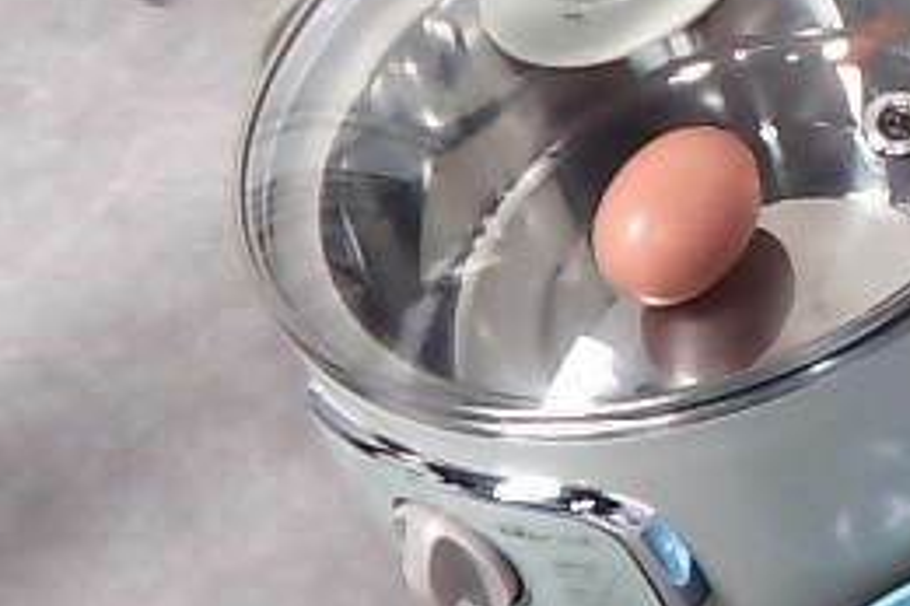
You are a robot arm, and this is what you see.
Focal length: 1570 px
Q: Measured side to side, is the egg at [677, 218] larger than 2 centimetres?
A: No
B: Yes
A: B: Yes
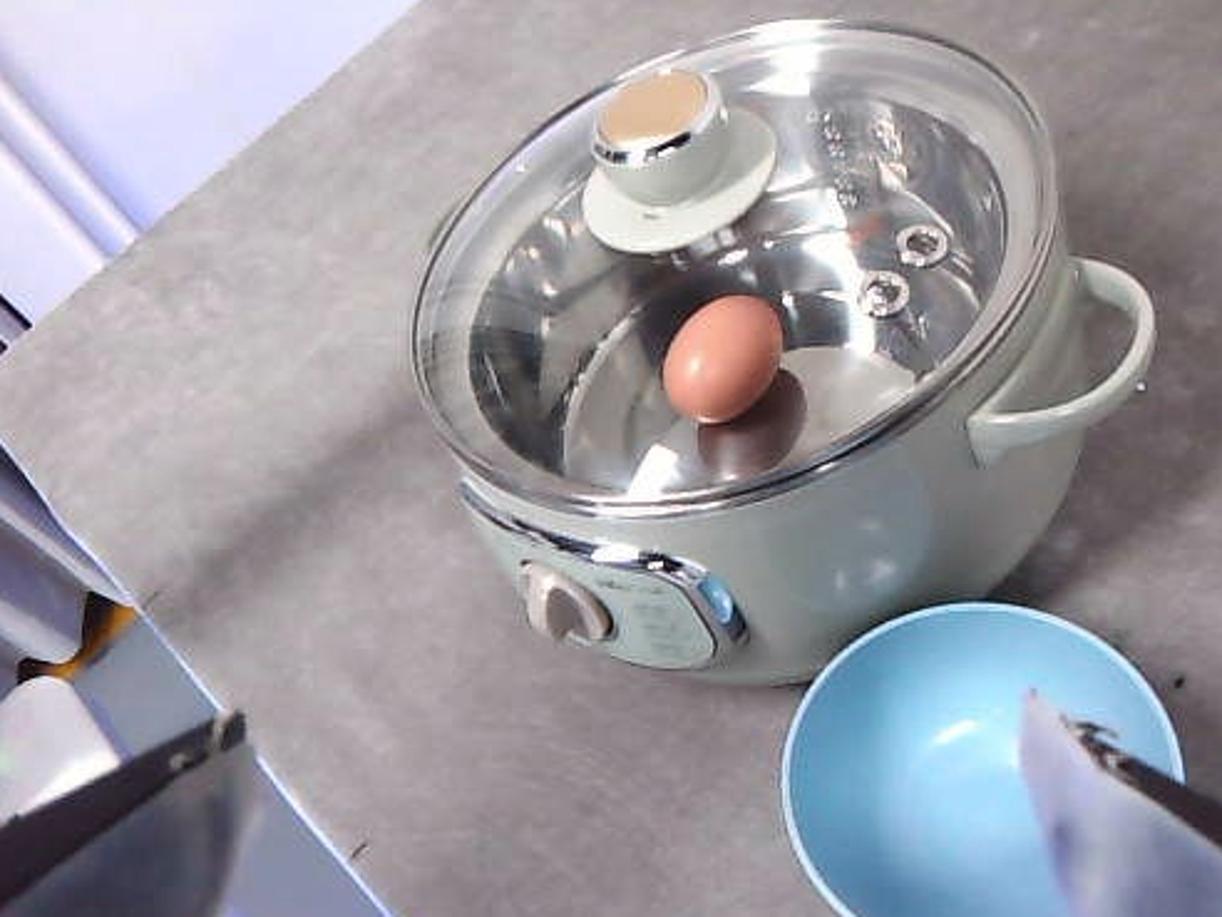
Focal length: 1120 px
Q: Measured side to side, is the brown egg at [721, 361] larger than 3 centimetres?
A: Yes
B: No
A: A: Yes
